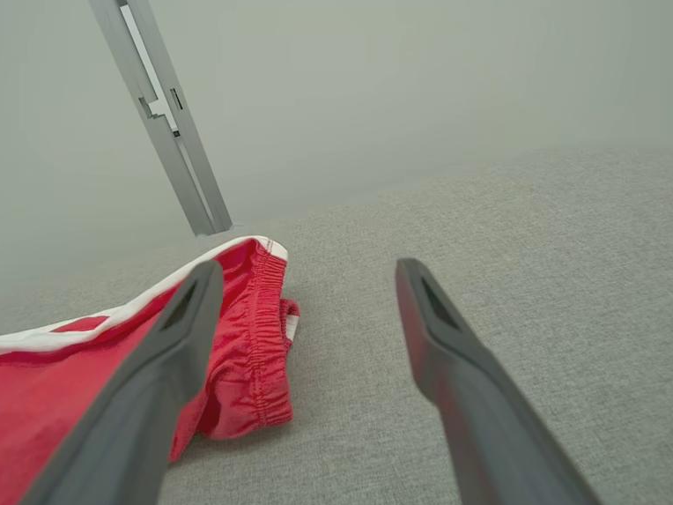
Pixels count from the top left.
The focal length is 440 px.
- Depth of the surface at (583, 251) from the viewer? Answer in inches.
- It's about 12.5 inches away.
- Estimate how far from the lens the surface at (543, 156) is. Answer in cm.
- Its depth is about 48.2 centimetres.
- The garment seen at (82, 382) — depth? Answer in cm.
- About 26.8 centimetres from the camera.
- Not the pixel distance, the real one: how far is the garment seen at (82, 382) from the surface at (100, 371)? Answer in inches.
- They're about 0.5 inches apart.
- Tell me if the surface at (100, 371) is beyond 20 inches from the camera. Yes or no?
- no
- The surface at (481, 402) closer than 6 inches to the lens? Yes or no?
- yes
